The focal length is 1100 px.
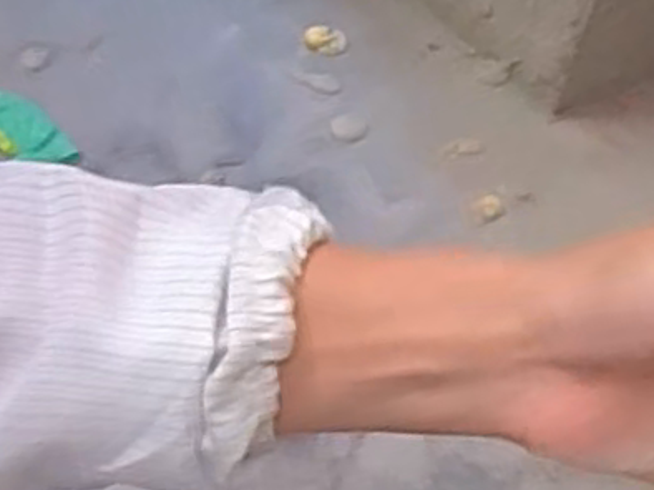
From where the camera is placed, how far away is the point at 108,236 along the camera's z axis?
1.164ft

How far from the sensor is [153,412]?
1.102ft

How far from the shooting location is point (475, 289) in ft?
1.09

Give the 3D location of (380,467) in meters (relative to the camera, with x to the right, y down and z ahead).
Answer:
(0.052, 0.214, 1.058)

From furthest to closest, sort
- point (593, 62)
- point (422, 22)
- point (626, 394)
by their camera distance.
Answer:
point (422, 22) > point (593, 62) > point (626, 394)

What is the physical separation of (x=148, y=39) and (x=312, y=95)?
230 millimetres

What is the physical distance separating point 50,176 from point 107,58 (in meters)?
1.08

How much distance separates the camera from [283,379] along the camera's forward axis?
34.8 centimetres

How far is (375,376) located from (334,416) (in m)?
0.02

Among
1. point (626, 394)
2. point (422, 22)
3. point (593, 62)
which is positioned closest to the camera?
point (626, 394)

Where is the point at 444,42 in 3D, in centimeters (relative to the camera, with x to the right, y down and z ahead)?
(15.3, -26.6, 147.9)

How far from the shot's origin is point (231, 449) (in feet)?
1.11

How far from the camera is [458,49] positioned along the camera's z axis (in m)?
1.47

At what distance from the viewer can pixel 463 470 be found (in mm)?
1057

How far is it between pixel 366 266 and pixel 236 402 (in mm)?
59

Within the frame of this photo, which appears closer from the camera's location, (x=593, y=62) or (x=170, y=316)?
(x=170, y=316)

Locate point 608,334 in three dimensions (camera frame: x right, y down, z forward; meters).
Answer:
(0.079, 0.025, 0.317)

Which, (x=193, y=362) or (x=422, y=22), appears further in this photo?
(x=422, y=22)

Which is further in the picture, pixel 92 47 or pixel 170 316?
pixel 92 47

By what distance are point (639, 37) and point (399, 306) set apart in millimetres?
1103

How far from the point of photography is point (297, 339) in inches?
13.57

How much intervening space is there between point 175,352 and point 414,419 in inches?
3.10

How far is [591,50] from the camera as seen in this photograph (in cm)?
135.5
